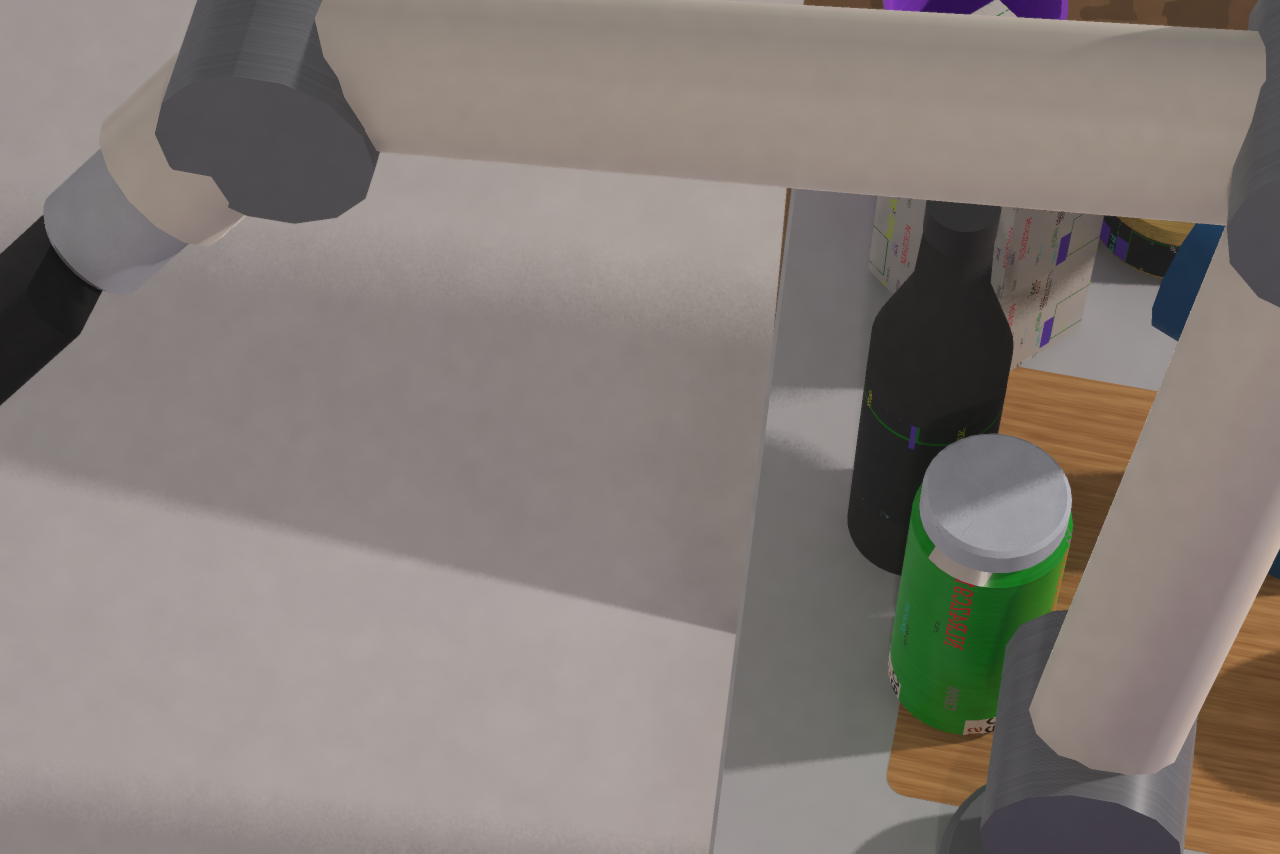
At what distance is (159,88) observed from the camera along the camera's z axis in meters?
1.21

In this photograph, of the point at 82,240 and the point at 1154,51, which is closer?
the point at 1154,51

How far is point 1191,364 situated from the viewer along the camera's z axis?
3.646 feet

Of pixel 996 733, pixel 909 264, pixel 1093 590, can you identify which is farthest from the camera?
pixel 909 264

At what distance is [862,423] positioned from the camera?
1.49 meters

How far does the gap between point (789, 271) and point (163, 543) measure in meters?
1.06

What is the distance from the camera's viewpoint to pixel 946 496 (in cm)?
139.8

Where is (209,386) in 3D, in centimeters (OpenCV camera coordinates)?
(-33.4, -3.1, 268.4)

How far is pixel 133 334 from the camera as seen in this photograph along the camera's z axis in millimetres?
2711

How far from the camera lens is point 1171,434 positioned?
1.14 metres

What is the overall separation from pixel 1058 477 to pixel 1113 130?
15.08 inches

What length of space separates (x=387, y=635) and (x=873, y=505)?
108.8 cm

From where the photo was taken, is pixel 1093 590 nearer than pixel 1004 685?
Yes

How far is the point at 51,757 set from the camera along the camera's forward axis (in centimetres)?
249.4

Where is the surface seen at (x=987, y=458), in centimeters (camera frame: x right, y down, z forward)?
(14.1, 1.3, 140.9)

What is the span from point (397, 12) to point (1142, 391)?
21.86 inches

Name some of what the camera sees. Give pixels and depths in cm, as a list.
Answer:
- bottle [928, 374]: 142.8 cm

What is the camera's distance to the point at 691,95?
1.11 meters
